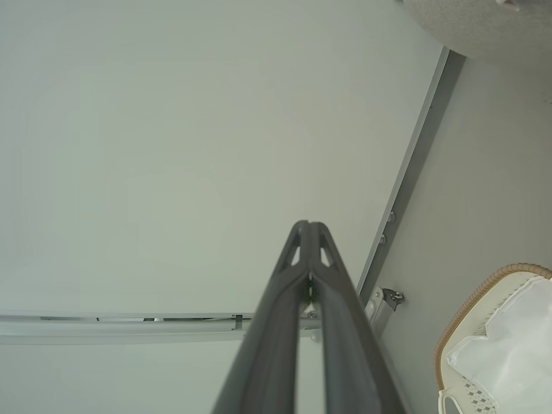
Q1. What's the range from the camera to point (146, 216) (meters)? Tell me briefly.
A1. The camera sees point (146, 216) at a depth of 0.756 metres.

Q2. What's the z-distance of point (259, 96) from the camera (meters)? Tell me briefly.
A2. Point (259, 96) appears at a camera distance of 0.625 metres.

Q3. Which of the two, point (91, 317) or point (77, 375), is further from the camera? Tell me briefly.
A3. As for point (91, 317) and point (77, 375), the farther away is point (91, 317).

